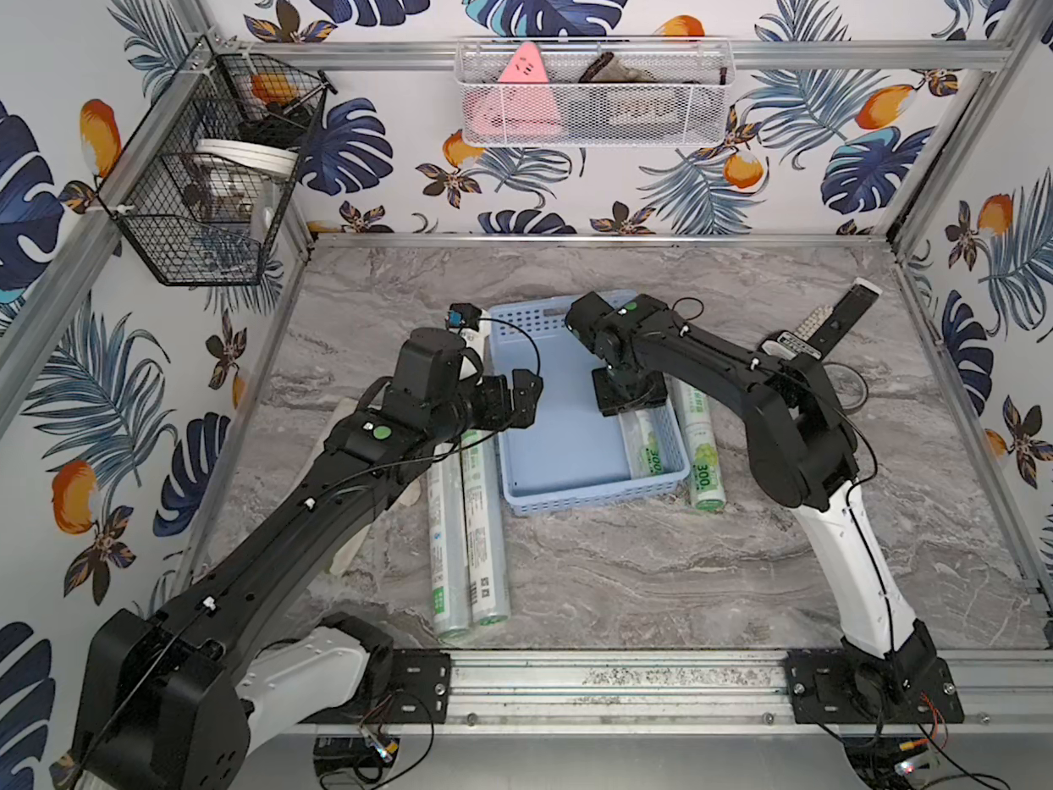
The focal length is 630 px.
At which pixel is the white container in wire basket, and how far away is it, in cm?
(259, 185), 81.9 cm
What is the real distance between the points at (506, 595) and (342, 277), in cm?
66.8
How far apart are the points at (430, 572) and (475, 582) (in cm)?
6.4
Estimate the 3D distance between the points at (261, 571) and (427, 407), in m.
0.197
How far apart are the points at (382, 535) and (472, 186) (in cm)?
64.2
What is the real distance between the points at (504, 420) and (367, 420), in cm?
17.0
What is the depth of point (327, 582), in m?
0.841
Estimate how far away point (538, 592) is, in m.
0.834
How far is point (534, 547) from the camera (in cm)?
87.2
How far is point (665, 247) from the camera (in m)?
1.244
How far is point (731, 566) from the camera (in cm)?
85.7
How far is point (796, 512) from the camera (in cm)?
62.7
